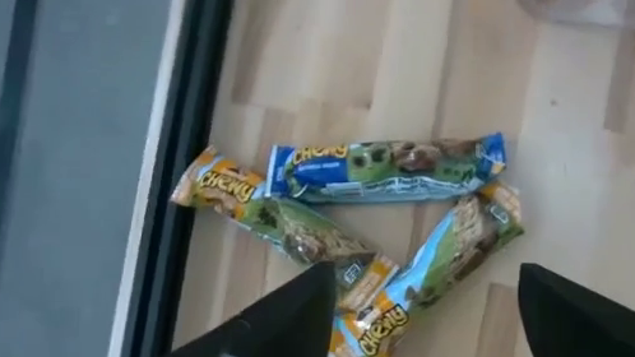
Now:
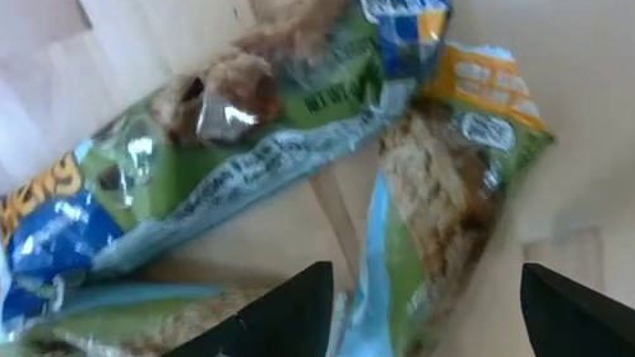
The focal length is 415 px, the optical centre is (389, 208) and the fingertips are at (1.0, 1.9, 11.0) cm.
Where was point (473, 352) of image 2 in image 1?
[442, 333]
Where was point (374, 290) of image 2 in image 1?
[426, 252]
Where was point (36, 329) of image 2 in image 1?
[273, 201]
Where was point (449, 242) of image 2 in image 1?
[468, 248]
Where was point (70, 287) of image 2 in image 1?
[303, 191]
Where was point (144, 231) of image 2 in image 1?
[352, 185]
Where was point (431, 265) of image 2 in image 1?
[456, 253]
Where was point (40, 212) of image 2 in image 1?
[323, 158]
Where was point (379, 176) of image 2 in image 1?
[450, 212]
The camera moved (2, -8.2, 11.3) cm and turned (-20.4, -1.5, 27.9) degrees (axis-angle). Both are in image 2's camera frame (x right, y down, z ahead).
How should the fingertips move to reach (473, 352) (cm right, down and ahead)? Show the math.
In image 1: (442, 333)
Lens distortion: small
Corrected for the turn = (442, 333) rotated by (20.4, 1.5, -27.9) degrees = (467, 147)
Shift in y = 147 − 352 = -205 px
Pixels from centre = 147 − 208 = -61 px
Depth = (focal length × move down − pixels from centre × move ahead) ÷ shift = (415 × (-8.2) − (-61) × 11.3) ÷ (-205) = (-3403 − (-689.3)) ÷ (-205) = -2713.7 ÷ (-205) = 13.2 cm
Right of the camera = (x − centre x) × depth ÷ focal length = (473 − 389) × 13.2 ÷ 415 = 2.7 cm
Down from the camera = (y − centre y) × depth ÷ focal length = (352 − 208) × 13.2 ÷ 415 = 4.6 cm
From the fingertips = (right, down, depth) − fingertips = (2.7, 4.6, 13.2) − (1.0, 1.9, 11.0) = (1.7, 2.7, 2.2) cm
Between the fingers? no
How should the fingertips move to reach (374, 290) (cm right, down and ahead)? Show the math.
In image 1: (426, 252)
Lens distortion: small
Corrected for the turn = (426, 252) rotated by (20.4, 1.5, -27.9) degrees = (418, 81)
Shift in y = 81 − 290 = -209 px
Pixels from centre = 81 − 208 = -127 px
Depth = (focal length × move down − pixels from centre × move ahead) ÷ shift = (415 × (-8.2) − (-127) × 11.3) ÷ (-209) = (-3403 − (-1435.1)) ÷ (-209) = -1967.9 ÷ (-209) = 9.4 cm
Right of the camera = (x − centre x) × depth ÷ focal length = (374 − 389) × 9.4 ÷ 415 = -0.3 cm
Down from the camera = (y − centre y) × depth ÷ focal length = (290 − 208) × 9.4 ÷ 415 = 1.9 cm
From the fingertips = (right, down, depth) − fingertips = (-0.3, 1.9, 9.4) − (1.0, 1.9, 11.0) = (-1.3, 0.0, -1.6) cm
Between the fingers? yes
